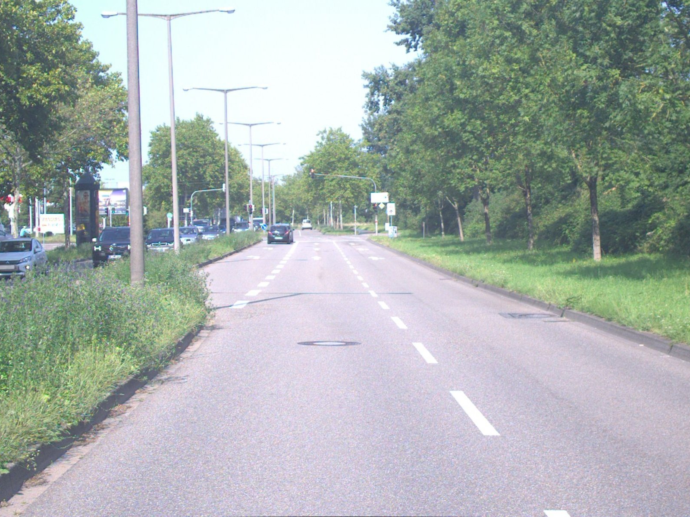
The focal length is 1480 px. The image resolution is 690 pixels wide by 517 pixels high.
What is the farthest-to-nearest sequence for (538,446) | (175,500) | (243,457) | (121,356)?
(121,356), (538,446), (243,457), (175,500)

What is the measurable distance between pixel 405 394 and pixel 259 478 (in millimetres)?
4783

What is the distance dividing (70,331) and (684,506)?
21.6ft

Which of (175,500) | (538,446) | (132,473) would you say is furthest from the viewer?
(538,446)

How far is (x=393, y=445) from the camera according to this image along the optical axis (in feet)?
34.8

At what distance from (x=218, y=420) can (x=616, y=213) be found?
4722 cm

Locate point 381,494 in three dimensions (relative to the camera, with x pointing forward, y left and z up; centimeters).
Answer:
(854, -21, -135)

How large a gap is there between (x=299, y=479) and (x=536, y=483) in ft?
4.73

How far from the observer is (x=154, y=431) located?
11.2 meters

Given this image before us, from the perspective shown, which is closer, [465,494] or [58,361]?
[465,494]

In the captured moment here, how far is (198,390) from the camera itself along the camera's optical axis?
13985mm

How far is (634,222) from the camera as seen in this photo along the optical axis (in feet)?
173

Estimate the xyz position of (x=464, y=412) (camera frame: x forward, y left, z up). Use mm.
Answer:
(12270, -992, -1276)

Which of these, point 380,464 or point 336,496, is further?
point 380,464

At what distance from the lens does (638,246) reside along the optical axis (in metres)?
50.7

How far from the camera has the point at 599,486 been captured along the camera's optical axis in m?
8.94

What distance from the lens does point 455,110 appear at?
198ft

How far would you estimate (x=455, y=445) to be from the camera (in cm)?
1059

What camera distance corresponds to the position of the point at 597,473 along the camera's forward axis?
9462 mm

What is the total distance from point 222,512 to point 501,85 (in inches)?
1616

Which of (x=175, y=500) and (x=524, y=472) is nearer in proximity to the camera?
(x=175, y=500)

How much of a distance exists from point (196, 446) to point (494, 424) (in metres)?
2.53

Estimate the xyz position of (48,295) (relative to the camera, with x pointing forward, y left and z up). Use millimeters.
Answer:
(13355, 2678, -337)
